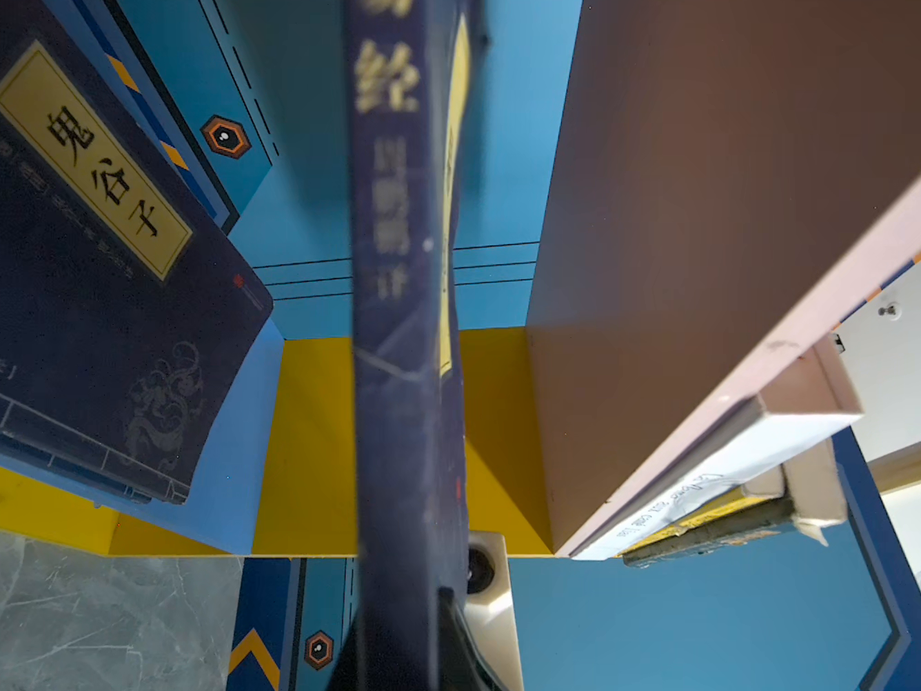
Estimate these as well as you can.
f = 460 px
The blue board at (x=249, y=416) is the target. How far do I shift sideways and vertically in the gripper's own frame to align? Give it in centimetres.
12.9 centimetres to the left, 13.2 centimetres down

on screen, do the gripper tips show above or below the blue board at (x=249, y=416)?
below

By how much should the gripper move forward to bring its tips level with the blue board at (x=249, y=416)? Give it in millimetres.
~282 millimetres

